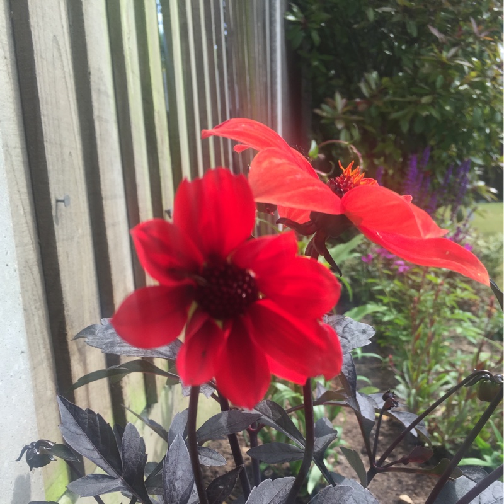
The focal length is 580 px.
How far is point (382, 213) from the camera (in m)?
0.18
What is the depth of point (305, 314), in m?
0.16
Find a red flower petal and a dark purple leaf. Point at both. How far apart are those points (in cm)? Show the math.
Red flower petal: at (431, 252), depth ≈ 19.1 cm
Dark purple leaf: at (125, 372), depth ≈ 28.5 cm
Difference in the image plane ≈ 13.4 cm
Depth difference = 28.5 − 19.1 = 9.4 cm
Straight-line distance = √(difference in the image plane² + depth difference²) = √(13.4² + 9.4²) = 16.4 cm
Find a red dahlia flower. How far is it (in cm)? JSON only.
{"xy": [343, 204], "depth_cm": 19.0}
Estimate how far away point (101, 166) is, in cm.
35.8
